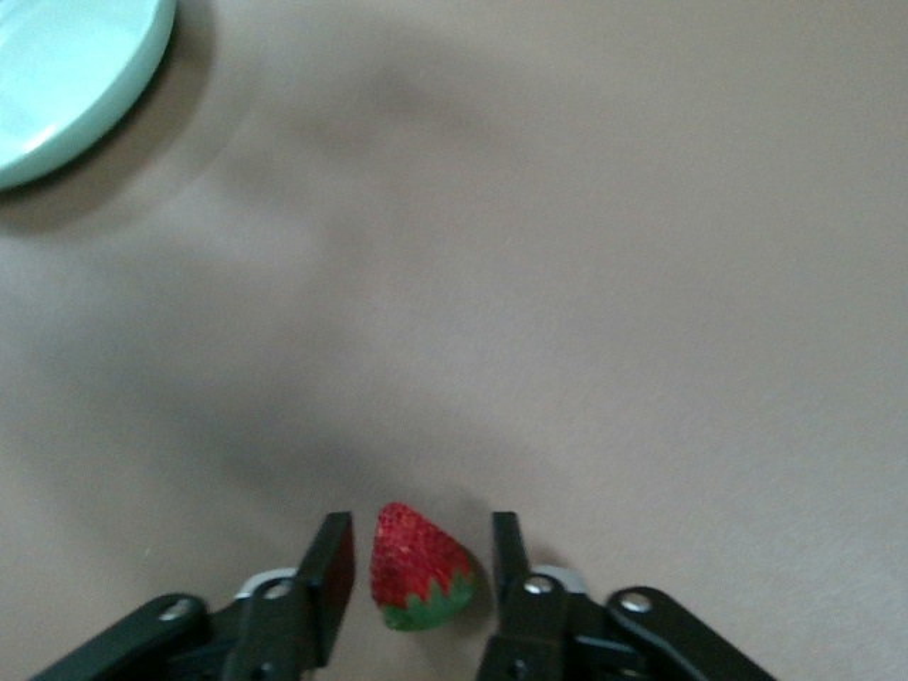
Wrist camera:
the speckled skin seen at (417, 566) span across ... 3.2 cm
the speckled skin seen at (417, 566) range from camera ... 15.4 cm
